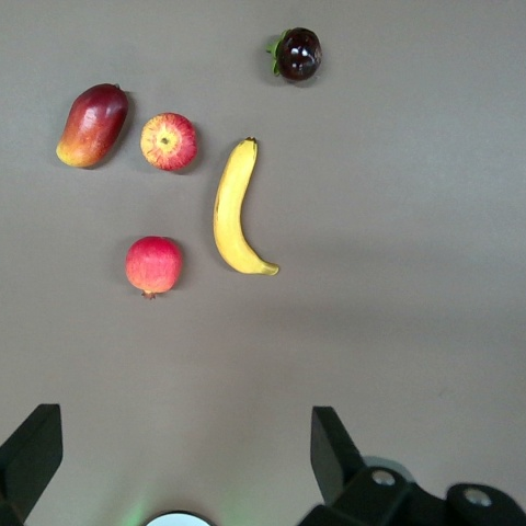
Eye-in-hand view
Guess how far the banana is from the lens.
22.6 inches
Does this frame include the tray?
no
